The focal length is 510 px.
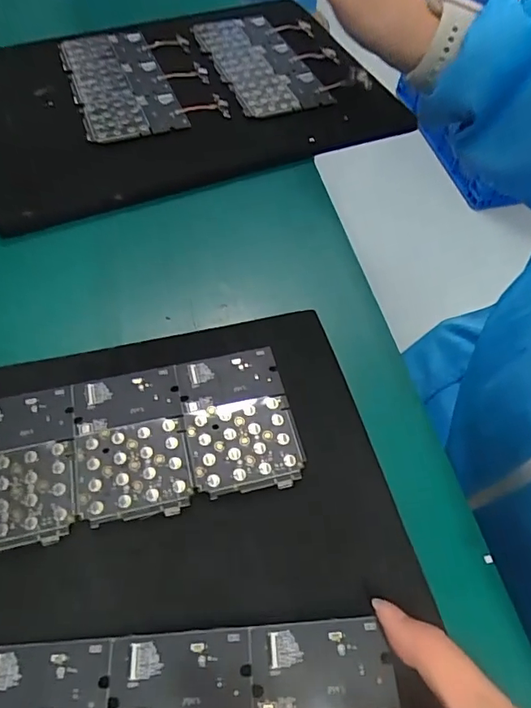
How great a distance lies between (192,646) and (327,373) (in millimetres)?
148

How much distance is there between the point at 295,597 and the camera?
0.715 feet

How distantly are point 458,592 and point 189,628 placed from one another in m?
0.126

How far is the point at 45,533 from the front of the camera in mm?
230

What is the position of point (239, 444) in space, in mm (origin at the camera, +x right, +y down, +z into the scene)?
(-14, 46, 259)

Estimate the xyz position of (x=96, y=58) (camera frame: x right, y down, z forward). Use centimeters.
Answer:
(-14.9, -26.0, 44.4)

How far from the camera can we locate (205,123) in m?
0.413

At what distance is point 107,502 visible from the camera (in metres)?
0.239

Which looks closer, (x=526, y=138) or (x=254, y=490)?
(x=254, y=490)

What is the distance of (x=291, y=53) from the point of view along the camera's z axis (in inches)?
18.23

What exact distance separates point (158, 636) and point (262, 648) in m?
0.043

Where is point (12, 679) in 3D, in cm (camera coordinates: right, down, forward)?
(-9.9, 12.7, 19.8)

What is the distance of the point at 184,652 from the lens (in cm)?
20.3

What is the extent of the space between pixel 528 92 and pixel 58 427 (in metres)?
0.354

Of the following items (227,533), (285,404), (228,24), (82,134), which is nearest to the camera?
(227,533)

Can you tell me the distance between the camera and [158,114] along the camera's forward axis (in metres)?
0.408

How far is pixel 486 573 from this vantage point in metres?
0.240

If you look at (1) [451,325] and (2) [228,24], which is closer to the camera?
(1) [451,325]

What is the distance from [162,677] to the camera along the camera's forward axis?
198 millimetres

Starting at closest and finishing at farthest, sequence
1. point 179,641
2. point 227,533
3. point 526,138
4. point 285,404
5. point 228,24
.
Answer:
point 179,641 → point 227,533 → point 285,404 → point 526,138 → point 228,24

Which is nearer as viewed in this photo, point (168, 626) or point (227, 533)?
point (168, 626)

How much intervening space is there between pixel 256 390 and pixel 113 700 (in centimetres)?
15.0

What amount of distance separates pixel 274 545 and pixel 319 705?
6.4cm
